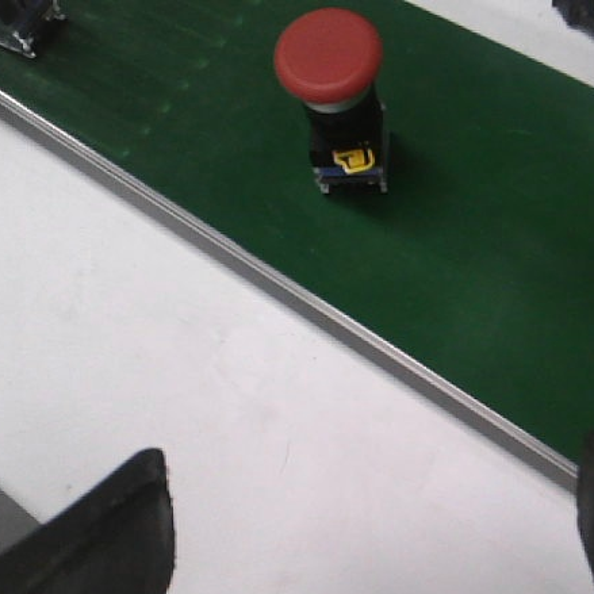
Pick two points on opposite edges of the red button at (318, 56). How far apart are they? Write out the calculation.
True size: about 3.5 cm
Edge pixels: (275, 56), (382, 56)
Size in pixels = 382 - 275 = 107 px
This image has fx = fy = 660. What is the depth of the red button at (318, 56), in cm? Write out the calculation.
Distance from the camera = focal length * true size / size in pixels = 660 * 3.5 / 107 = 21.6 cm
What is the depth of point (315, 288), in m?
0.279
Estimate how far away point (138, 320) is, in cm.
35.9
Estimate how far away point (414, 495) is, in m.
0.314
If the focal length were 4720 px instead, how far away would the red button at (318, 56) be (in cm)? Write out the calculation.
Distance from the camera = focal length * true size / size in pixels = 4720 * 3.5 / 107 = 154.4 cm
